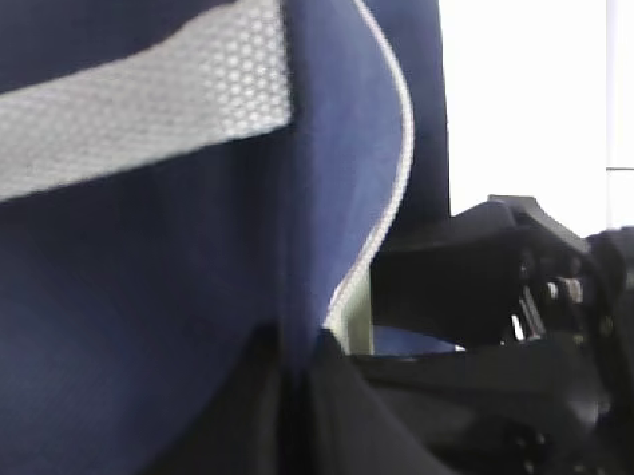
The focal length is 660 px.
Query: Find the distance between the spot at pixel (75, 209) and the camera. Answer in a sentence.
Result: The spot at pixel (75, 209) lies at roughly 4.8 inches from the camera.
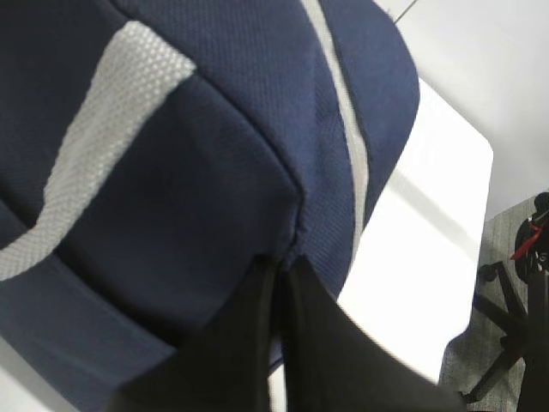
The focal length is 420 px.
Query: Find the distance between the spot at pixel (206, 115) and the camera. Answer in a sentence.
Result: The spot at pixel (206, 115) lies at roughly 4.1 inches from the camera.
